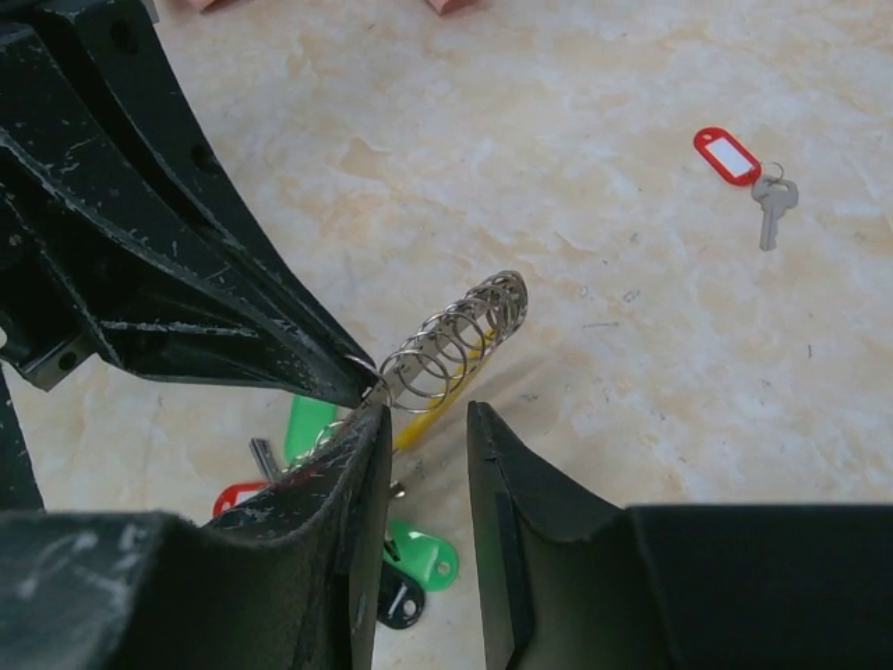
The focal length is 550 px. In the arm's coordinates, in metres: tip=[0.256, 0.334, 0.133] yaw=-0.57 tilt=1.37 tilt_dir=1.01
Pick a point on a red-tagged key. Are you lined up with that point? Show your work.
Red-tagged key: pixel (729, 157)
Where the gripper would land if lowered vertically: (452, 506)
Offset right in the image ≈ 0.170 m
Offset up in the image ≈ 0.199 m
Image right, in the arm's axes = (cos(yaw), sin(yaw)) = (cos(-0.57), sin(-0.57)) = (0.842, -0.540)
Image up, in the arm's axes = (-sin(yaw), cos(yaw)) = (0.540, 0.842)
Move = offset right × image right + offset up × image up = 0.170 × (0.842, -0.540) + 0.199 × (0.540, 0.842) = (0.251, 0.076) m
Goal = tip + move = (0.256, 0.334) + (0.251, 0.076) = (0.507, 0.410) m
Length of the move = √(0.251² + 0.076²) = 0.262 m
Lined up (within 0.02 m)? 0.262 ≥ 0.02, so no
